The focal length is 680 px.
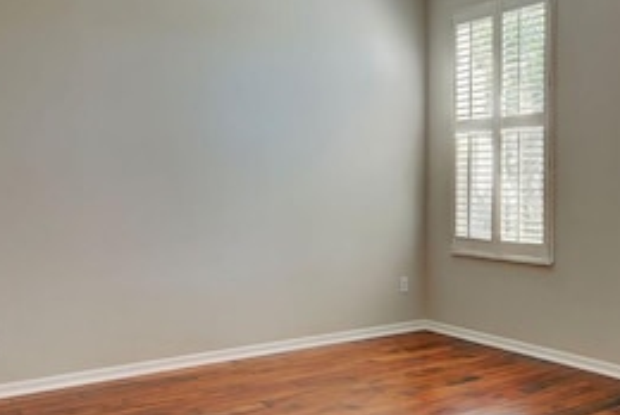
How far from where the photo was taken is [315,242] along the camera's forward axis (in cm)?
458

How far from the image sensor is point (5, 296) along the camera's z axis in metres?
3.60

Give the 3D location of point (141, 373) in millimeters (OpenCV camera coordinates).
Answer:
(-939, 933, 3968)

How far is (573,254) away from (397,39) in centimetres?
199

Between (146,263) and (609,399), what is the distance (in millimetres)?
2594

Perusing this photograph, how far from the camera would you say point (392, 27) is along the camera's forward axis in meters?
4.86

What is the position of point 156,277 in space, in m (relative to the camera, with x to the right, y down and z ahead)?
(-0.87, 0.40, 4.02)

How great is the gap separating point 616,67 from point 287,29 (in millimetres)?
2028

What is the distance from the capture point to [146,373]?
157 inches

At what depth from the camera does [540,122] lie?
4.16 metres

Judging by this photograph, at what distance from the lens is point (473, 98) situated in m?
4.65

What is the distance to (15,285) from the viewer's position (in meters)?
3.62

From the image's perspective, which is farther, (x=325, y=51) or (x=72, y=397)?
(x=325, y=51)

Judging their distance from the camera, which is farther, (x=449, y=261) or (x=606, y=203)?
(x=449, y=261)

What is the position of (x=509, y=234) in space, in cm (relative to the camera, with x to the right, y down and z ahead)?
(132, 17, 440)

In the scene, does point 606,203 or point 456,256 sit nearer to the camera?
point 606,203

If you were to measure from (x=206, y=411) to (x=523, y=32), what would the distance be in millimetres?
2960

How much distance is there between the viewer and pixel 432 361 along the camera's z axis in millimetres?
4165

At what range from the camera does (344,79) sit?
4653 mm

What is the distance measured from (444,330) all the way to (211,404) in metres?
2.11

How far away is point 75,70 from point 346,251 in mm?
2098
